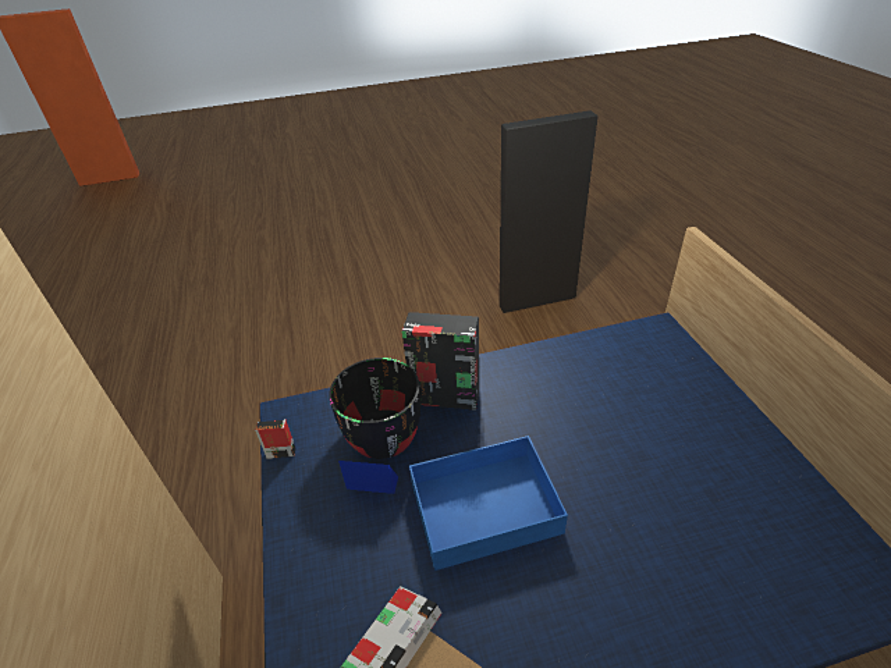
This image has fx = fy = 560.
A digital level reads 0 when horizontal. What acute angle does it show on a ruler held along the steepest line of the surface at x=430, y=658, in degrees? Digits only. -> 0
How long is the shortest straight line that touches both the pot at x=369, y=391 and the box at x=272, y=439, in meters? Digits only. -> 0.090
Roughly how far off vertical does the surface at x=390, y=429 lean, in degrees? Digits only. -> 2
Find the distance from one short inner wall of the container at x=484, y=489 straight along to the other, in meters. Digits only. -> 0.220
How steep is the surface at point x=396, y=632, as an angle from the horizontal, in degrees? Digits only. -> 21
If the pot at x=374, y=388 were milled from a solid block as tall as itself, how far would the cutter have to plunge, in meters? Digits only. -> 0.126
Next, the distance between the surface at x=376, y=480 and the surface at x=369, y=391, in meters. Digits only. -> 0.207
